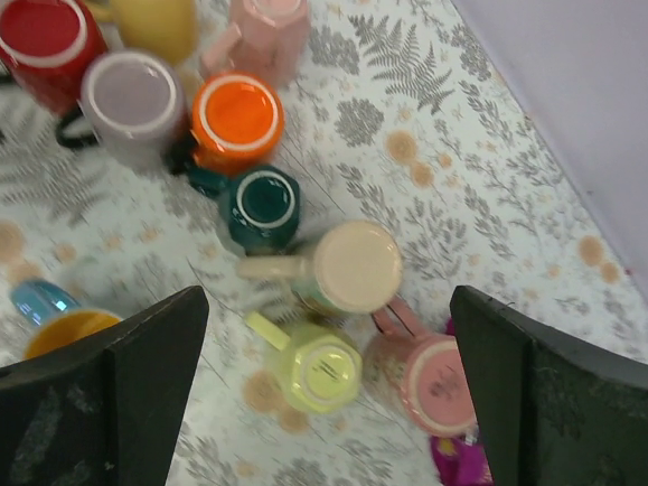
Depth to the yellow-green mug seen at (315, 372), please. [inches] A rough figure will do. 14 inches
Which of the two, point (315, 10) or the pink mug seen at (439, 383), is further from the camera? point (315, 10)
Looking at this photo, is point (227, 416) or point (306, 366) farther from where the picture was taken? point (227, 416)
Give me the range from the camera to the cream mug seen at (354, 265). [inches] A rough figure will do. 14 inches
